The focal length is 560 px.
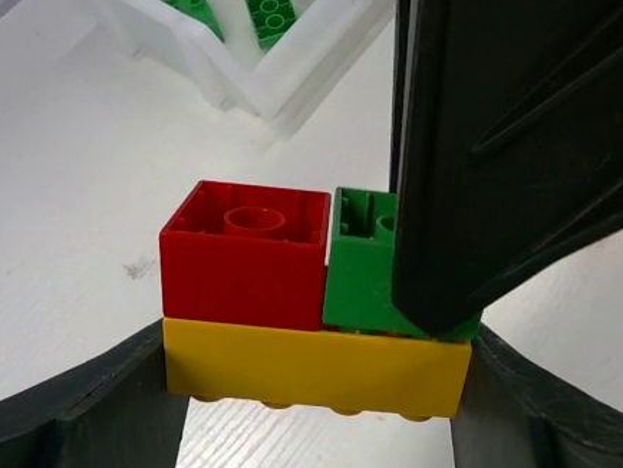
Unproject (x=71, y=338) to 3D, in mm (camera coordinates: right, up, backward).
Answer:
(-147, -64, -345)

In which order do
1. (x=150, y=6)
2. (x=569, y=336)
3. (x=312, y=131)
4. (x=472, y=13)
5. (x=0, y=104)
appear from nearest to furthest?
(x=472, y=13) → (x=569, y=336) → (x=150, y=6) → (x=312, y=131) → (x=0, y=104)

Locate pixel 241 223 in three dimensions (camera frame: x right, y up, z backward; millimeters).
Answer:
(-15, 2, -121)

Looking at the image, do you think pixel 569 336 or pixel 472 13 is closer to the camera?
pixel 472 13

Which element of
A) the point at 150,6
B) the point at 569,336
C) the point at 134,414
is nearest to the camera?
the point at 134,414

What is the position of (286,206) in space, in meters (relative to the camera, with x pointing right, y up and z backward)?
(-0.006, 0.006, -0.128)

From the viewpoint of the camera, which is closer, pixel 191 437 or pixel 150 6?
pixel 191 437

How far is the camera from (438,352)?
0.111 m

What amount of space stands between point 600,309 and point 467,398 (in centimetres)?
23.8

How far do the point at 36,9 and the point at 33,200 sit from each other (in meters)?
0.179

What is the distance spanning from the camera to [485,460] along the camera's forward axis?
96 mm

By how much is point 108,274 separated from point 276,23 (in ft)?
0.684

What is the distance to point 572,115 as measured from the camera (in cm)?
7.8

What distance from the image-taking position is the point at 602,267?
31.8cm

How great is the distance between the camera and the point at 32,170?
0.402 meters

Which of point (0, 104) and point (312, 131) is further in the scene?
point (0, 104)

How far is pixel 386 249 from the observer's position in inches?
4.10

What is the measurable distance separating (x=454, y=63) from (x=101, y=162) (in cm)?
36.0

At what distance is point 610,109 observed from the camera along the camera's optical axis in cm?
7.7

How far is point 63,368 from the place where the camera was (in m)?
0.338

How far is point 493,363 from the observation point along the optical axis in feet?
0.333

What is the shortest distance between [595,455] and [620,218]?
4.1 centimetres
